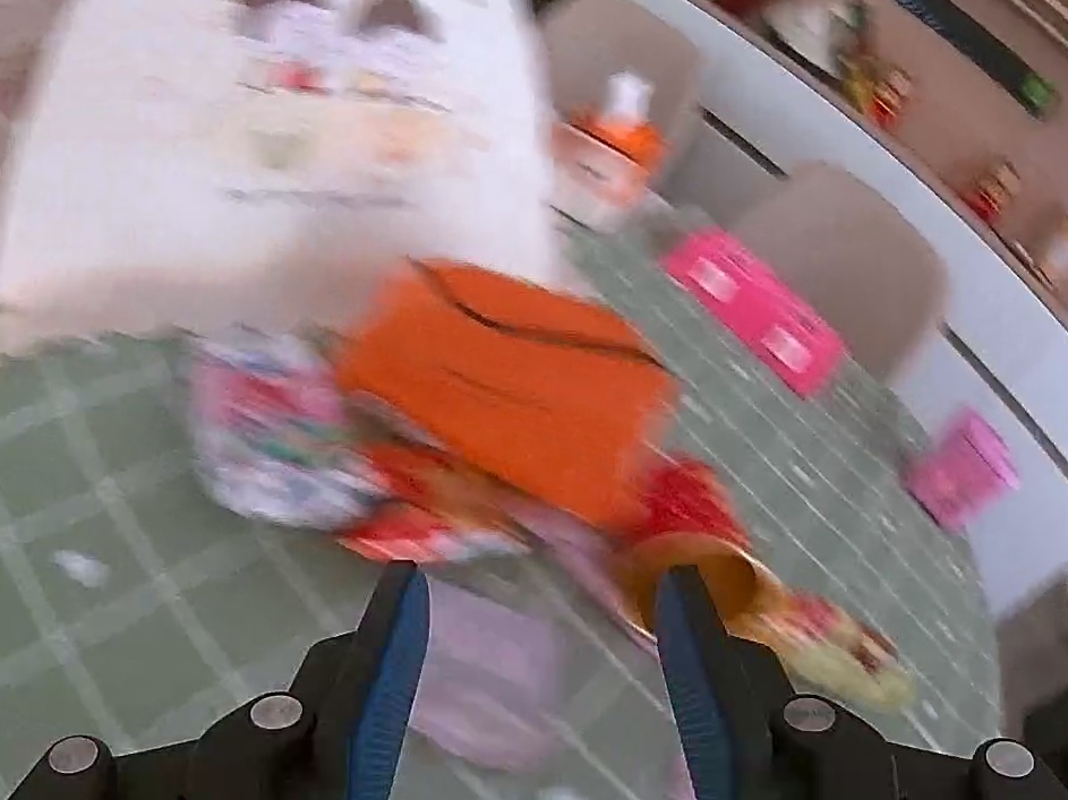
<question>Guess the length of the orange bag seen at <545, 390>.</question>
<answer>Looks like 14.1 cm.</answer>
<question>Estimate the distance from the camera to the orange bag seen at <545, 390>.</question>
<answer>Close to 31.0 cm.</answer>
